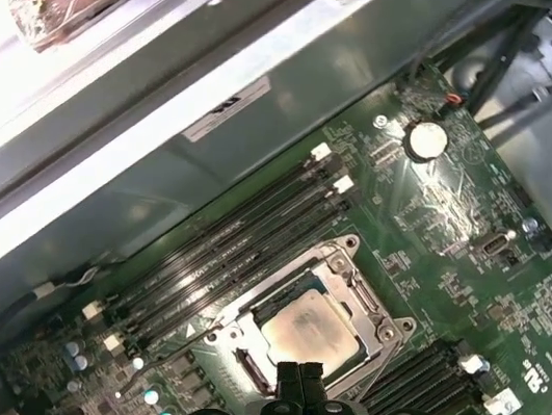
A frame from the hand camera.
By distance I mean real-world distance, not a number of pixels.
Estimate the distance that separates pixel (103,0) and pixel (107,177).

Pixel (103,0) and pixel (107,177) sit about 22.3cm from each other.

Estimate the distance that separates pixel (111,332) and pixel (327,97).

Pixel (111,332) and pixel (327,97) sit about 16.2cm from each other.

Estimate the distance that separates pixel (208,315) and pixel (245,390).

Pixel (208,315) and pixel (245,390) sit about 4.6cm from each other.

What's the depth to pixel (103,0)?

The estimated depth of pixel (103,0) from the camera is 25.6cm.

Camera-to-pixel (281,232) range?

The distance between the lens and pixel (281,232) is 23.0cm.

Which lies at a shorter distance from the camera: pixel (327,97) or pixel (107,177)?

Of pixel (327,97) and pixel (107,177), nearest the camera position is pixel (107,177).

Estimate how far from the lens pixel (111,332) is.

The distance between the lens and pixel (111,332) is 21.5cm.

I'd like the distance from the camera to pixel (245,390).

In this image, the depth of pixel (245,390) is roughly 22.5cm.

